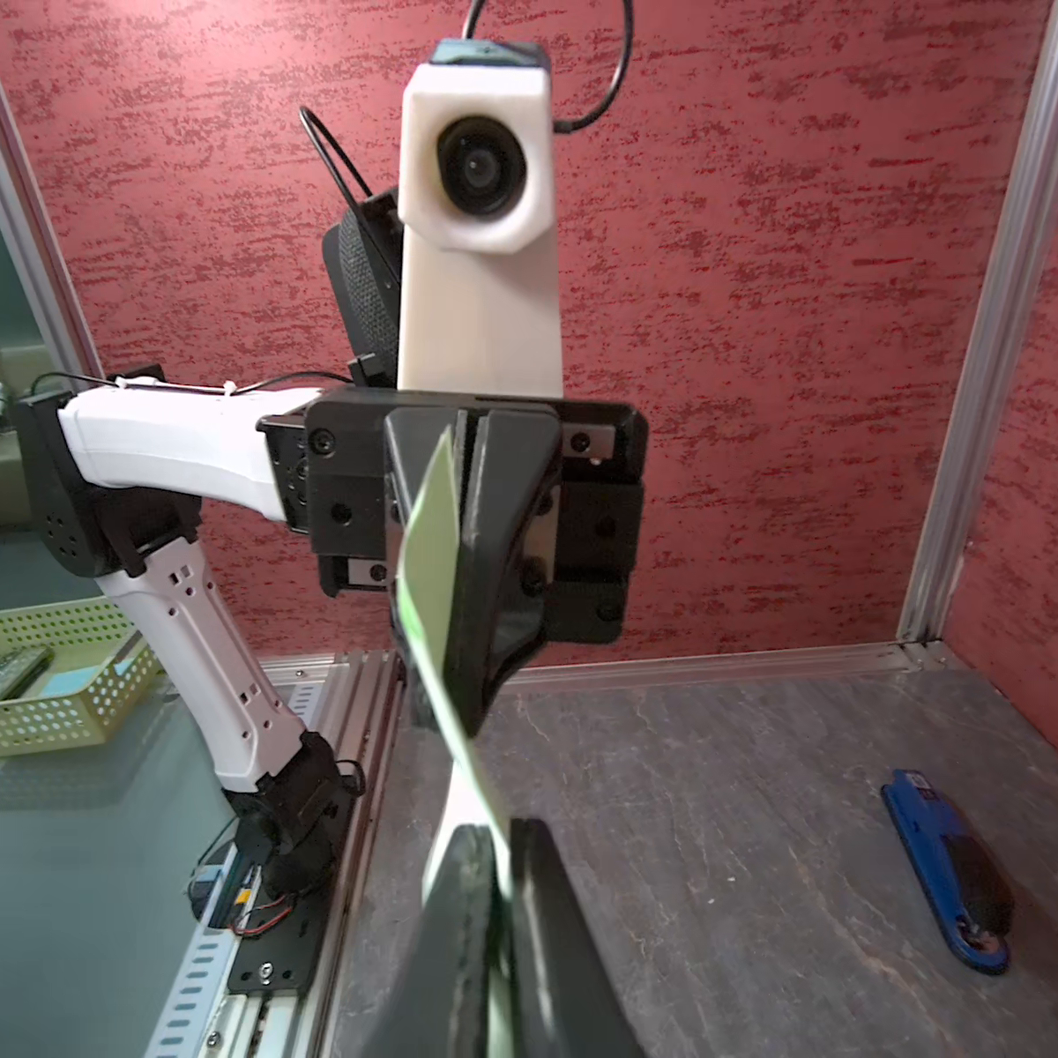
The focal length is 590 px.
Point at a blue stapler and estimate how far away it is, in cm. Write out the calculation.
Pixel: (970, 897)
Opposite edges: (921, 884), (989, 853)
Size in pixels = √((989 − 921)² + (884 − 853)²) = 75 px
True size ≈ 5.8 cm
Depth = focal length × true size / size in pixels = 590 × 5.8 / 75 = 45.6 cm
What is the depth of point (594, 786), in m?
0.629
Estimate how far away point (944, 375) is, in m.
0.680
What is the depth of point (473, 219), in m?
0.138
